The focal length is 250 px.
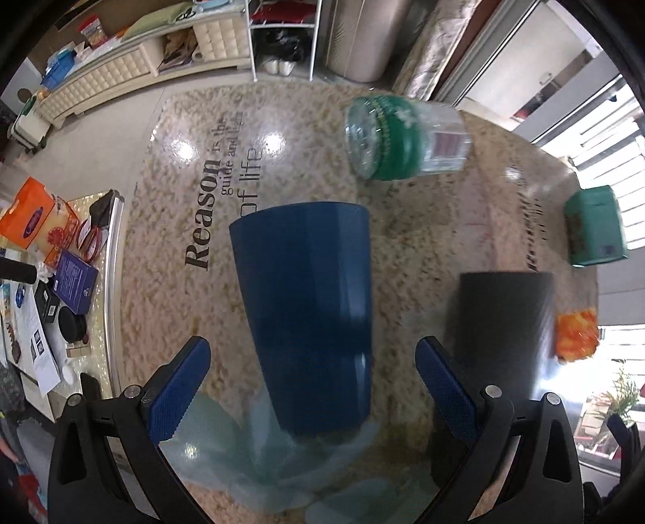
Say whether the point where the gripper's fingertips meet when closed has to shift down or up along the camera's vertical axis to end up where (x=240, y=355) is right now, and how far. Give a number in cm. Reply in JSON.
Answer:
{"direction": "down", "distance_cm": 2.6}

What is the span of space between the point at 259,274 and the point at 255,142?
133mm

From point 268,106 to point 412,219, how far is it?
0.162 m

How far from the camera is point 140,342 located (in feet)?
0.502

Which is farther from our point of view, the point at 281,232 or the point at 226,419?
the point at 226,419

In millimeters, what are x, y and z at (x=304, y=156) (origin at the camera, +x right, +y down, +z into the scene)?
(-10, -89, 183)

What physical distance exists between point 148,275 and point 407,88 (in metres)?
1.347

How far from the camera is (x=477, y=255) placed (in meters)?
0.185

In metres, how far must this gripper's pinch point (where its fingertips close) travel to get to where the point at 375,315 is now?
0.059

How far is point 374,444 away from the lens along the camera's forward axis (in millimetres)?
159

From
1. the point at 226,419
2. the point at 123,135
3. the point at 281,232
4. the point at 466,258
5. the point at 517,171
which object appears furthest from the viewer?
the point at 123,135

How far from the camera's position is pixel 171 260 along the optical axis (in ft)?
0.536

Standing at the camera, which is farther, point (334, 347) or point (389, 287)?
point (389, 287)

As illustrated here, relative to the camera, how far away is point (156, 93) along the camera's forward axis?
0.977 metres

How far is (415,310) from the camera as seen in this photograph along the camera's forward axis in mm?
175

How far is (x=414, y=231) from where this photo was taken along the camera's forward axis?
0.183m

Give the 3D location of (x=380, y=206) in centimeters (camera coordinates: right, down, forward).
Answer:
(4.9, -4.7, 18.2)

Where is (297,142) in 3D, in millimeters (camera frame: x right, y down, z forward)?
(-16, -103, 184)

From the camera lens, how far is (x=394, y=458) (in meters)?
0.158

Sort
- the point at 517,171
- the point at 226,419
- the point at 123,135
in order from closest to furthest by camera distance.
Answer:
the point at 226,419, the point at 517,171, the point at 123,135

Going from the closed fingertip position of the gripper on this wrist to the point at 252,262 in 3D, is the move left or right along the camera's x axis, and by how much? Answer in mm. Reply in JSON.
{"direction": "left", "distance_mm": 28}

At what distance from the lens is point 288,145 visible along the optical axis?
7.19 inches

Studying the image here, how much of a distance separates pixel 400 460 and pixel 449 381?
15.1cm

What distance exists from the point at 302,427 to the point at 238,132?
21.9 cm

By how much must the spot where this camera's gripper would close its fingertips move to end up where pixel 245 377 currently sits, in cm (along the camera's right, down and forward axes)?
(-5.1, 4.3, 2.8)

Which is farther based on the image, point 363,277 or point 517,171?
point 517,171

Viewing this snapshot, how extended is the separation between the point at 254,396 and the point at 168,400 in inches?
4.04
